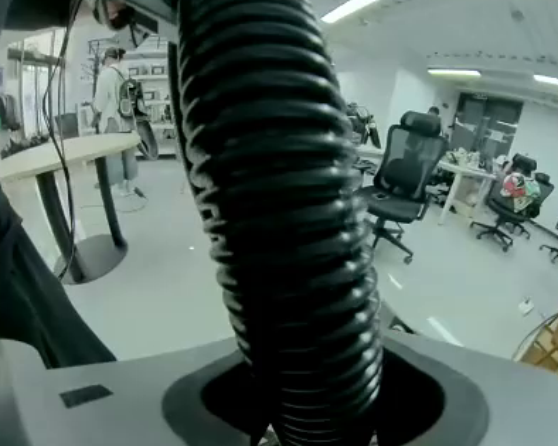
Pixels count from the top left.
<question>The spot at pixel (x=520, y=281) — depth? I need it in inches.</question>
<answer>approx. 48.9in</answer>
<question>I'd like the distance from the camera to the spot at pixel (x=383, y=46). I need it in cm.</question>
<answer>approx. 347.6cm</answer>
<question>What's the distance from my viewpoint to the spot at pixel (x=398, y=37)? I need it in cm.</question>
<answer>approx. 288.3cm</answer>
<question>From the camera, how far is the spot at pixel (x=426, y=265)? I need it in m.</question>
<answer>approx. 1.505m</answer>
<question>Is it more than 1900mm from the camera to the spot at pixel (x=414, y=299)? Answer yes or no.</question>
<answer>no</answer>
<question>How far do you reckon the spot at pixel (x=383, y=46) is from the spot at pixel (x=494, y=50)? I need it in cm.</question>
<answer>approx. 230.7cm</answer>
